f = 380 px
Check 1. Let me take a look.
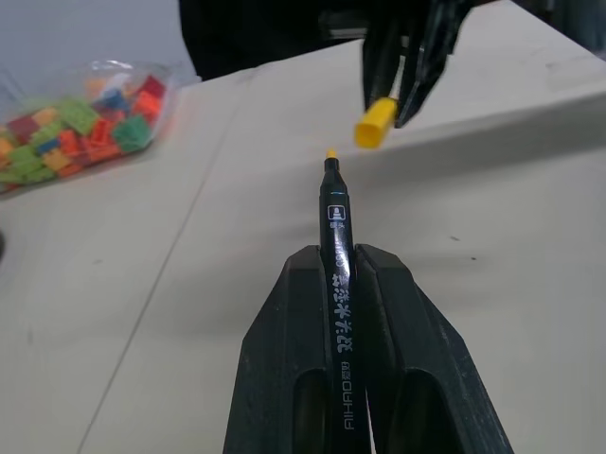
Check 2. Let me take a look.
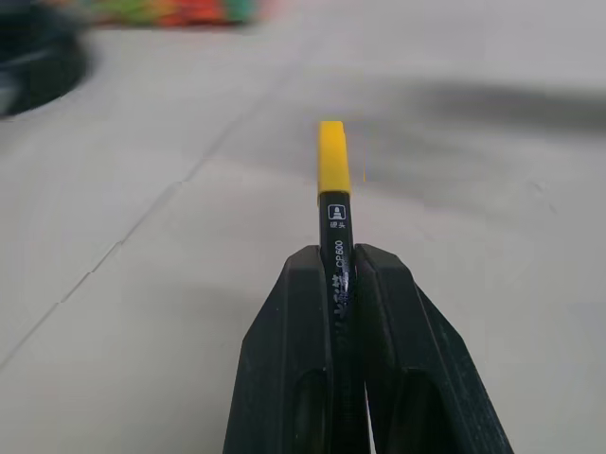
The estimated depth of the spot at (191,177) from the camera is 252 mm.
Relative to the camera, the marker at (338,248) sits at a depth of 93 mm.
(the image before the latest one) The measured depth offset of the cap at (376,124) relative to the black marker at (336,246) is 44 mm.
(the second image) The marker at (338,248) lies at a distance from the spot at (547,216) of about 168 mm.
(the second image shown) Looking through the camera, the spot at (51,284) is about 193 mm away.
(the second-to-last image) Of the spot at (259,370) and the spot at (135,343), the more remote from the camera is the spot at (135,343).
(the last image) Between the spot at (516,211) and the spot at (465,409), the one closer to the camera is the spot at (465,409).
